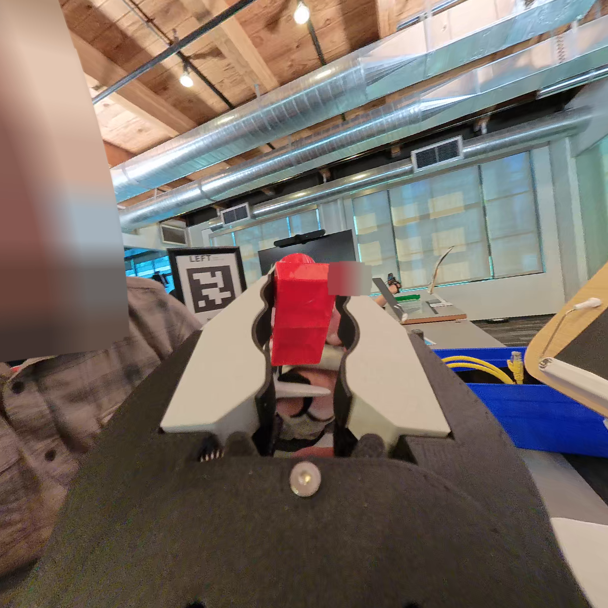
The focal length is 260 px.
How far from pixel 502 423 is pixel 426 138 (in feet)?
16.469

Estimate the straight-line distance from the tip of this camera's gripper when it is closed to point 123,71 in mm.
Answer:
3767

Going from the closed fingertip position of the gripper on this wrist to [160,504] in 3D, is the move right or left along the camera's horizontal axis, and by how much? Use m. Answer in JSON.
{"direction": "left", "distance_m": 0.026}

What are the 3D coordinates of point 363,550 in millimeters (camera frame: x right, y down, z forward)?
(10, 40, 41)

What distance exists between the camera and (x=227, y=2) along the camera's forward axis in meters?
2.100

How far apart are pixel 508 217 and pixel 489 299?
141.8 cm

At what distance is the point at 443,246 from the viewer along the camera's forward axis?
4729 mm

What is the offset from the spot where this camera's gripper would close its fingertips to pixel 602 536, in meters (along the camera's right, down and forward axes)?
(0.285, 0.237, 0.091)

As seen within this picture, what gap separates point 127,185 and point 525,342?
5577mm

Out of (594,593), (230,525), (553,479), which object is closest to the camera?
(230,525)

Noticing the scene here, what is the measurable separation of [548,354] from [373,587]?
33.0 centimetres

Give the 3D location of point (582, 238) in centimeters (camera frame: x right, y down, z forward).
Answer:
(412.7, -96.5, 378.4)

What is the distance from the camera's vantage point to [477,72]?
8.600 feet

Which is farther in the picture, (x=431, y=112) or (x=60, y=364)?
(x=431, y=112)

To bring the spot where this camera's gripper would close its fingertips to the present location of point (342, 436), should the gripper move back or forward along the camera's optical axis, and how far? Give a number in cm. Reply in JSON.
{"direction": "forward", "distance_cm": 23.1}

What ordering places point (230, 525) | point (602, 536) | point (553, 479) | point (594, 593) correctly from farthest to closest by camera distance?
point (553, 479) → point (602, 536) → point (594, 593) → point (230, 525)

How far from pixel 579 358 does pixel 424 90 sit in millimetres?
3626

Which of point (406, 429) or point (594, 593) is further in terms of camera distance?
point (594, 593)

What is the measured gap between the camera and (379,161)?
4584 millimetres

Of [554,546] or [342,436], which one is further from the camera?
[342,436]

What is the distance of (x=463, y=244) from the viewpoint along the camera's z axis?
15.113 ft

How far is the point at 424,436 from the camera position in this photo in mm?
62

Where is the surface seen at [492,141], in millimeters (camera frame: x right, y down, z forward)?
(2746, -2368, 3714)

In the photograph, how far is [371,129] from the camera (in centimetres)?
300.7

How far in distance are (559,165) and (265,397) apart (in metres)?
5.812

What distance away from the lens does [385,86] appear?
244.3 cm

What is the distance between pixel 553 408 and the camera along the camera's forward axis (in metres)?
0.350
